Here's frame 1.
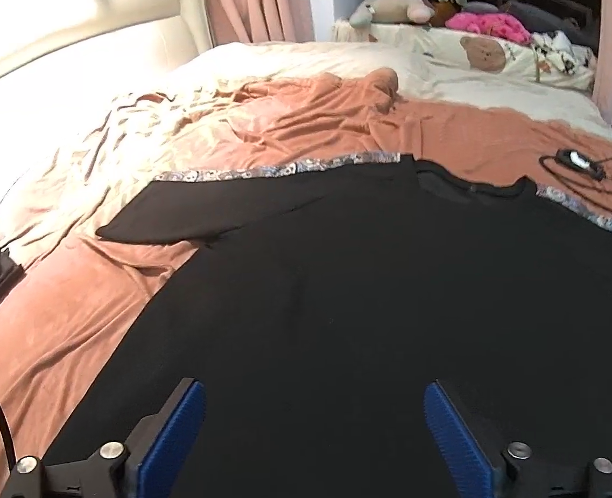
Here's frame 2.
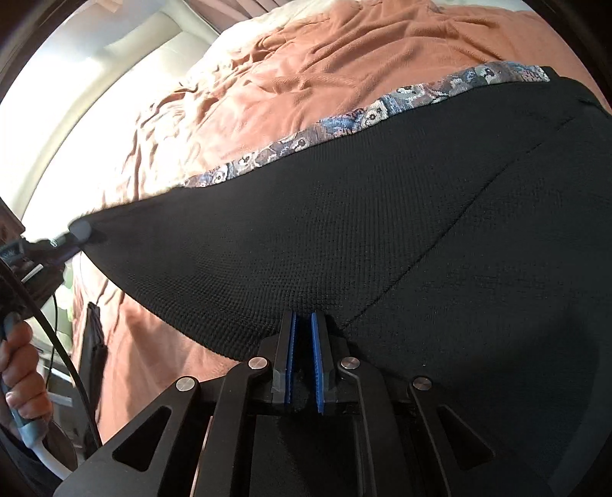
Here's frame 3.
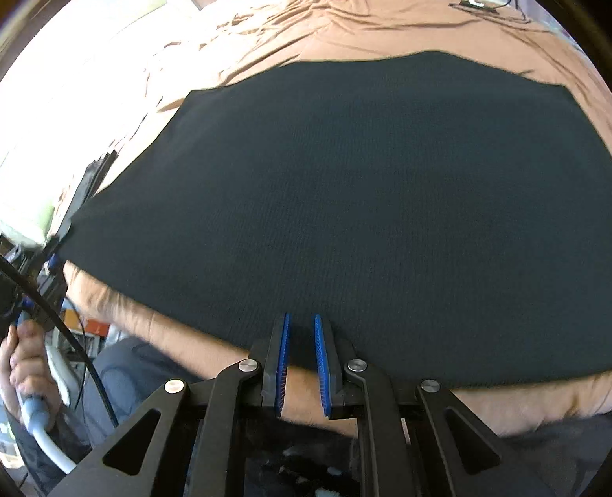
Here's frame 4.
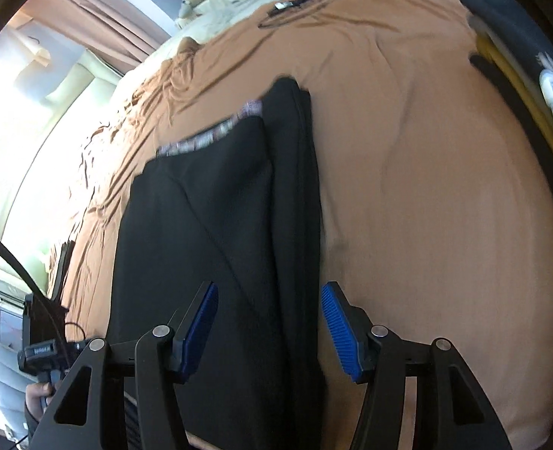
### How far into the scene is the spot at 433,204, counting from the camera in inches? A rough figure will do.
6 inches

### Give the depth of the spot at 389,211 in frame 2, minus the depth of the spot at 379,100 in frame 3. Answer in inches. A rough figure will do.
-3 inches

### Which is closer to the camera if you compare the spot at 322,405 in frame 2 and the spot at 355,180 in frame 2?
the spot at 322,405 in frame 2

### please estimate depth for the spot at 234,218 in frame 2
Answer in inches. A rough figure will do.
7 inches

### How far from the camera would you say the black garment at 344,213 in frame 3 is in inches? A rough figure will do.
6 inches

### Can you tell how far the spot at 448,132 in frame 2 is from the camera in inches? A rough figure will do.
4 inches

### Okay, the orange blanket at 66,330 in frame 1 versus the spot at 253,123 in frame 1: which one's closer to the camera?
the orange blanket at 66,330 in frame 1

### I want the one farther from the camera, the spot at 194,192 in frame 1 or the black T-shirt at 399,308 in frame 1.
the spot at 194,192 in frame 1

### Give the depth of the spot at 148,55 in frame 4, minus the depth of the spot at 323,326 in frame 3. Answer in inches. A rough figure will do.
44 inches

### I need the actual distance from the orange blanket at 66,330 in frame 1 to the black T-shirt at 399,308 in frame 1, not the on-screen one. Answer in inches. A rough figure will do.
14 inches

